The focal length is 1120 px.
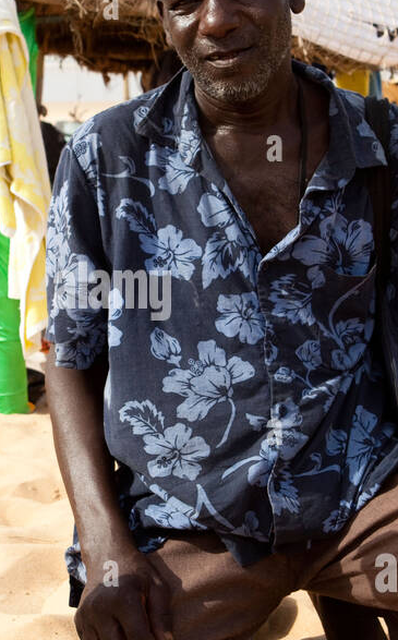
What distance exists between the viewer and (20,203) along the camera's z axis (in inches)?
181

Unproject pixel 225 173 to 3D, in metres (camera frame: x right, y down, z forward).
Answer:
(0.05, -0.30, 2.30)

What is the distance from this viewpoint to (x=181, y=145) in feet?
7.54

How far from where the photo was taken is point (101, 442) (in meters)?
2.27

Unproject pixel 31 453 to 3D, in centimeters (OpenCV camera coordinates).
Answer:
(-64, 51, 420)

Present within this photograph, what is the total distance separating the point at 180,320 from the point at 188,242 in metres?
0.16

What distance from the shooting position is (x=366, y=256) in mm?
2324

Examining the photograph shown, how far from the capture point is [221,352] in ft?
7.30

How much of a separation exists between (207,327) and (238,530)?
0.40 m

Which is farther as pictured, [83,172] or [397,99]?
[397,99]

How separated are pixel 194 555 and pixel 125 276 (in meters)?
0.58

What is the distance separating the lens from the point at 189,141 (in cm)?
229

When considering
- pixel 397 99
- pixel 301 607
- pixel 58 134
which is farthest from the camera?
pixel 397 99

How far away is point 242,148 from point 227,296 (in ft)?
1.03

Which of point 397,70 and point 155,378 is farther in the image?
point 397,70

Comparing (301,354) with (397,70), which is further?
(397,70)

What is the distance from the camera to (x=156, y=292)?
2.25 m

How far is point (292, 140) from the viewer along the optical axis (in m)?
2.34

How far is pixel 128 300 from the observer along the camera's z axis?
7.33 feet

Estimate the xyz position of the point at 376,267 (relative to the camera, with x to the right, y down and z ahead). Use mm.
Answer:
(367, -108, 2359)

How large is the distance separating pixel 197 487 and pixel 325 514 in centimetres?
26

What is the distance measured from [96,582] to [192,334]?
20.5 inches

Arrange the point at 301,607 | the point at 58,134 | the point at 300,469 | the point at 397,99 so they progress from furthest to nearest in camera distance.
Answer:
the point at 397,99 > the point at 58,134 > the point at 301,607 > the point at 300,469
